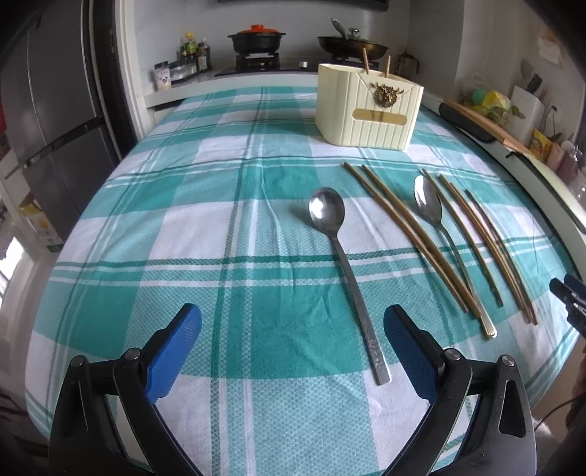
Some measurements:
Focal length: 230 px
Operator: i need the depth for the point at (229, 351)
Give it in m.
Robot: 0.136 meters.
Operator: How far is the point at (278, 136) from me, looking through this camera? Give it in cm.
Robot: 35.1 centimeters.
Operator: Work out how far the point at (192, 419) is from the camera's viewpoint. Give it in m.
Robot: 0.100 meters.
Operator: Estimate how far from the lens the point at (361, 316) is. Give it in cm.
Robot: 15.4 centimeters.
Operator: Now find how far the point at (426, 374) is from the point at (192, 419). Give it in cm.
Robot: 13.5 centimeters.
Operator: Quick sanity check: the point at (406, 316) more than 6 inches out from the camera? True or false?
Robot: False.
